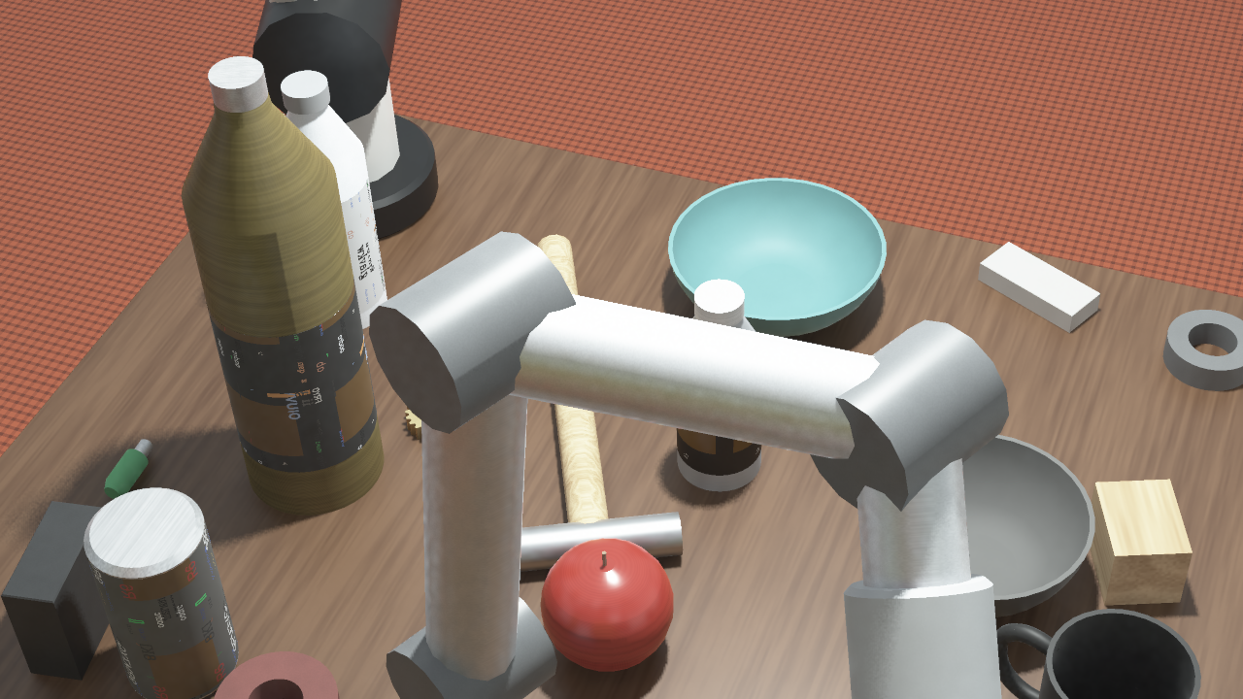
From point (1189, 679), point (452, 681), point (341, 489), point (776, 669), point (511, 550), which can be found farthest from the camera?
point (341, 489)

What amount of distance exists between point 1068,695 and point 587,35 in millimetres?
2013

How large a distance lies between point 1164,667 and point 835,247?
0.43 meters

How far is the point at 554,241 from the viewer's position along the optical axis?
4.600 ft

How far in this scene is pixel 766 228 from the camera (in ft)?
4.66

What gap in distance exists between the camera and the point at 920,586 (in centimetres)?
82.3

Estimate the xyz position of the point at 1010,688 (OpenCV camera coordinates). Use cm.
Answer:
(21.8, 19.0, 111.2)

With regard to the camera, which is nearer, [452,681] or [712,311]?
[452,681]

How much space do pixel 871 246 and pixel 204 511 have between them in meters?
0.49

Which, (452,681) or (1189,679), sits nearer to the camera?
(452,681)

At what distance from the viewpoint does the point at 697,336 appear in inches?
32.21

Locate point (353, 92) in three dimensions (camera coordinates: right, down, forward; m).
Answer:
(-0.184, -0.177, 1.362)

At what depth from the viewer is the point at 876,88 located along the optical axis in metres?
2.87

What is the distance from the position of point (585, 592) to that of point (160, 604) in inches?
9.22

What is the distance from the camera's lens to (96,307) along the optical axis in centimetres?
258.3

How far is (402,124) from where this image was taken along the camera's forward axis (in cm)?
149.1

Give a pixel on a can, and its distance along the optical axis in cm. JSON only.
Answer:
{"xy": [162, 593], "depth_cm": 108.1}

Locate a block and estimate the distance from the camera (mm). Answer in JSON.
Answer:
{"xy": [1139, 543], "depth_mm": 1157}

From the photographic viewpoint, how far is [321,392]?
46.78 inches
